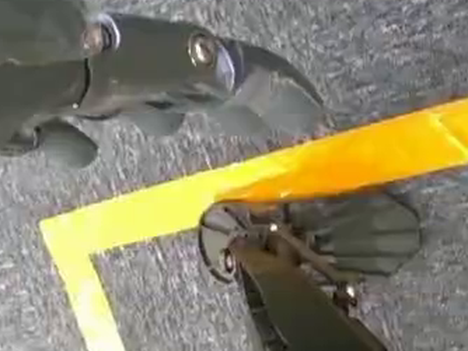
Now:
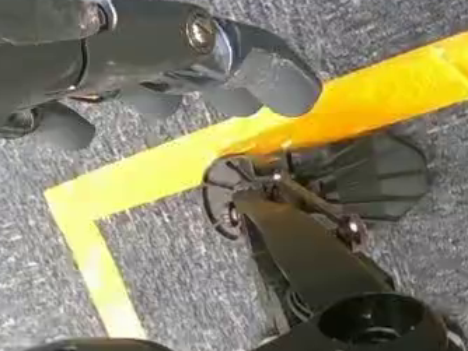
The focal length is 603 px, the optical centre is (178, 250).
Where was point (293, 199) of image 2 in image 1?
[288, 250]
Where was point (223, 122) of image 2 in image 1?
[222, 167]
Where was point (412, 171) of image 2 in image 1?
[406, 229]
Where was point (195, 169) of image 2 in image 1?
[192, 211]
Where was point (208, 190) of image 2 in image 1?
[203, 233]
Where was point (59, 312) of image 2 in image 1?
[47, 342]
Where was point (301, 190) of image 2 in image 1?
[297, 243]
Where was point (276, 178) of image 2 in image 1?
[272, 228]
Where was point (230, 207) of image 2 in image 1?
[225, 254]
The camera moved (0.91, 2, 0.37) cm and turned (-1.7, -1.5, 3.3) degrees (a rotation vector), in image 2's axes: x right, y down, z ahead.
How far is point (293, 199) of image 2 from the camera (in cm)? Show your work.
In image 1: (288, 250)
Lens distortion: small
Without the rotation = (288, 250) rotated by (1.7, 1.5, -3.3) degrees = (304, 225)
Shift in y = 225 − 199 = 26 px
Pixels from centre = 225 − 250 = -25 px
Depth = (focal length × move down − pixels from centre × move ahead) / shift = (603 × 2 − (-25) × 0.37) / 26 = (1206 − (-9.25)) / 26 = 1215.25 / 26 = 46.7 cm
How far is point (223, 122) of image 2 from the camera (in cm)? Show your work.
In image 1: (222, 167)
Lens distortion: small
Without the rotation = (222, 167) rotated by (1.7, 1.5, -3.3) degrees = (233, 146)
Shift in y = 146 − 122 = 24 px
Pixels from centre = 146 − 250 = -104 px
Depth = (focal length × move down − pixels from centre × move ahead) / shift = (603 × 2 − (-104) × 0.37) / 24 = (1206 − (-38.48)) / 24 = 1244.48 / 24 = 51.9 cm
